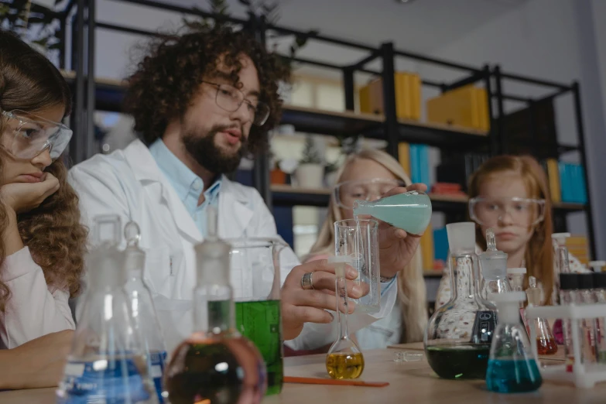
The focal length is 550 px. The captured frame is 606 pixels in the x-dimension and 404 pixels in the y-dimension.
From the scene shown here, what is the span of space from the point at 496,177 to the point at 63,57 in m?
2.10

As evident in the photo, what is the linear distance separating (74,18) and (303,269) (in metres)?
2.27

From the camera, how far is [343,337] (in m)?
0.80

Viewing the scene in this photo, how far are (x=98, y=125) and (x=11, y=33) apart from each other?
10.5 ft

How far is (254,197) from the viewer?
7.66ft

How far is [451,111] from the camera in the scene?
3.97 metres

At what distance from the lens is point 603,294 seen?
2.58 feet

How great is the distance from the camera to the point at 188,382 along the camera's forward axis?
0.50m

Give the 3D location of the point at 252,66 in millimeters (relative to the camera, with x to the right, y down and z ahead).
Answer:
(-206, -553, 2252)

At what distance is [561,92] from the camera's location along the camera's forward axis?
438 cm

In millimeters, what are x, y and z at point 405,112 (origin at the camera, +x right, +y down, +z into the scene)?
(657, -571, 3512)

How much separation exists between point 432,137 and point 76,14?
2345 millimetres

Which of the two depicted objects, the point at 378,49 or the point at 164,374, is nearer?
the point at 164,374

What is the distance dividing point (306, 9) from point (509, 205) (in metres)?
3.55

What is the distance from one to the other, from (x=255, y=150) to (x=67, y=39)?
1161mm

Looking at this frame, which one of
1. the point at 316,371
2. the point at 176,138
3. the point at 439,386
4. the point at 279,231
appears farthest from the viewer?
the point at 279,231

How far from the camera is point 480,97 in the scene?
388 cm

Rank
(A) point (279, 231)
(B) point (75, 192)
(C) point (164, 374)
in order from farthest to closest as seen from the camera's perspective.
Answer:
(A) point (279, 231)
(B) point (75, 192)
(C) point (164, 374)

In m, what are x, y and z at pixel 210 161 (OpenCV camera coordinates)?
(-0.34, -0.15, 2.05)

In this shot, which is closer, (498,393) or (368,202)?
(498,393)

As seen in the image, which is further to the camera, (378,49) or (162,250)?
(378,49)

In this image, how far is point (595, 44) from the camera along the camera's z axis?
4.50 m

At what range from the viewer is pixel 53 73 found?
4.31 ft
